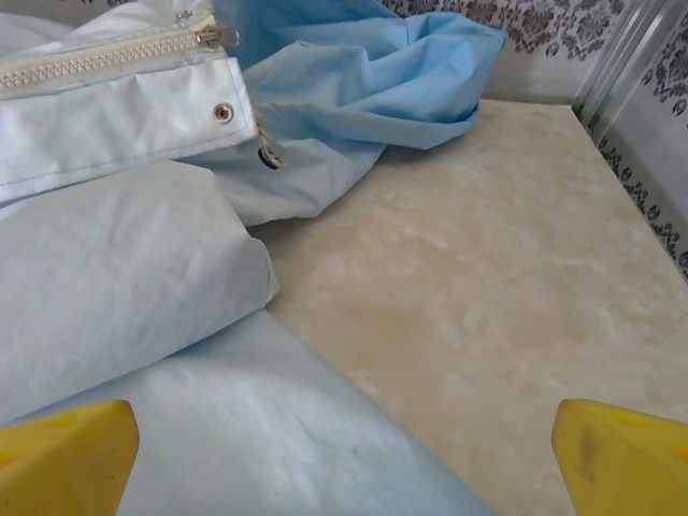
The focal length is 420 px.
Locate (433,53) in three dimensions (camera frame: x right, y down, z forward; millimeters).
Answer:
(68, -159, 320)

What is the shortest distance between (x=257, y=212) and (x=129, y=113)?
8.4cm

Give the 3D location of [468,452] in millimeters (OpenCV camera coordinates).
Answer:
(61, 94, 208)

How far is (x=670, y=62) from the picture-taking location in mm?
401

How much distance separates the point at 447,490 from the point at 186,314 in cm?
13.9

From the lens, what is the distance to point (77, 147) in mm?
208

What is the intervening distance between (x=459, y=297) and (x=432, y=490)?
0.394 ft

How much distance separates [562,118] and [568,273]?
224mm

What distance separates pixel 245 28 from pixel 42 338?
0.880 ft

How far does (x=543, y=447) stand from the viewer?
0.699 feet

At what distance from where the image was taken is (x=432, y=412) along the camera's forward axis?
0.717 feet

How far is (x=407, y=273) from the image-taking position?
27.6 centimetres

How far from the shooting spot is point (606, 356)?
25.4 cm

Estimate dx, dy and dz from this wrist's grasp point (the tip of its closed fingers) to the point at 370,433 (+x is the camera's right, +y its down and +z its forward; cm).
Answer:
(1.2, 4.4, 10.2)

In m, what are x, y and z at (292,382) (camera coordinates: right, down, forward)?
(-0.025, 0.058, 0.206)

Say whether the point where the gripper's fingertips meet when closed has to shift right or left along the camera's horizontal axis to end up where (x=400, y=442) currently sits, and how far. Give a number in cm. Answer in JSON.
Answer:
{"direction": "right", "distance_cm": 2.6}

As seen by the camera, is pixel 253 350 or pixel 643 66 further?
pixel 643 66

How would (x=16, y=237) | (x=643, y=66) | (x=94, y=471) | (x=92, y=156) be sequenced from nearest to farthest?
(x=94, y=471), (x=16, y=237), (x=92, y=156), (x=643, y=66)

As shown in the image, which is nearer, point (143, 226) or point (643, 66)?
point (143, 226)

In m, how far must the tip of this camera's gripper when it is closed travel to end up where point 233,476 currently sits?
0.115

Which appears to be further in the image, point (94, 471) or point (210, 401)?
point (210, 401)

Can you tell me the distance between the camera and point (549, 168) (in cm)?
37.6

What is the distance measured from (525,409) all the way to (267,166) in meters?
0.203

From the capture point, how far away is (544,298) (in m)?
0.277

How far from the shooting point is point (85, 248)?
163 millimetres

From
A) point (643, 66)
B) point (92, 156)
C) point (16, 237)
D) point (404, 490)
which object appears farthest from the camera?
point (643, 66)

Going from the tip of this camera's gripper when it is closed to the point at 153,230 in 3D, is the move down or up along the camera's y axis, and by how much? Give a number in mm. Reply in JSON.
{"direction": "up", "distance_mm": 49}
